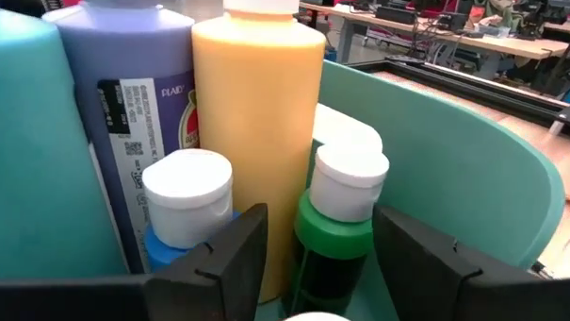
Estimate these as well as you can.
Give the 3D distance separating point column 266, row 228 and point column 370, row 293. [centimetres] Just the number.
9.3
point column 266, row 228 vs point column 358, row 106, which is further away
point column 358, row 106
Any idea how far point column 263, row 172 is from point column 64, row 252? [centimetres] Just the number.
7.0
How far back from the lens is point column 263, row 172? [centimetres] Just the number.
11.8
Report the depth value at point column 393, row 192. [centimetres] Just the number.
13.7
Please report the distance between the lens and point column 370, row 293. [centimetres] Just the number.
16.0
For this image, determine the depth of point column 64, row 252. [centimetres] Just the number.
9.9
